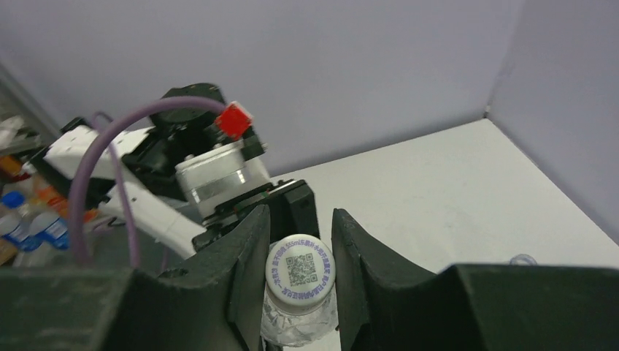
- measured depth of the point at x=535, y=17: 68.2 centimeters
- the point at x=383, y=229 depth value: 72.4 centimeters
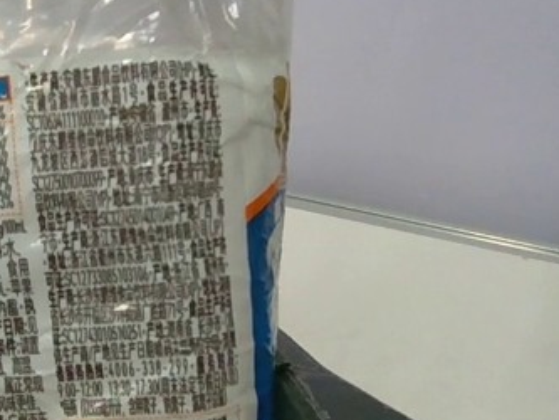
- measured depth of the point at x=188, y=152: 8.7 centimeters
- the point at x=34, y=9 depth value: 8.4 centimeters
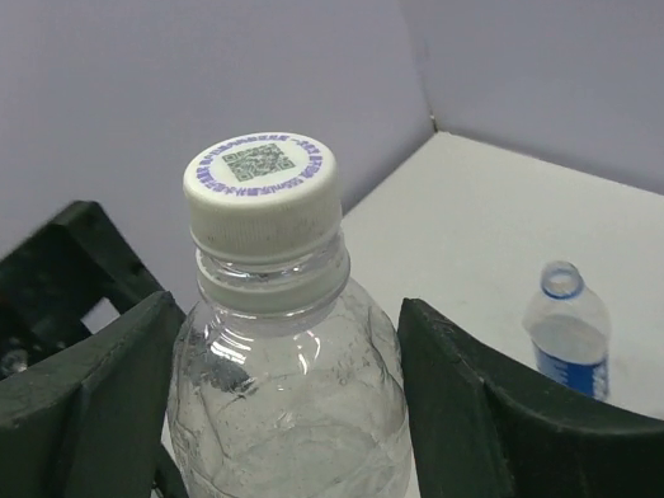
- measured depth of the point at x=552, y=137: 84.5 centimeters
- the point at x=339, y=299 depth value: 12.8 centimeters
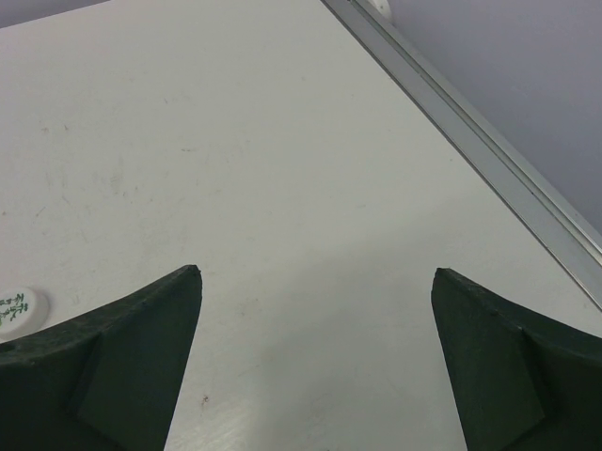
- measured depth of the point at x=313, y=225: 26.9 centimeters
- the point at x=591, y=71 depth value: 25.5 centimeters
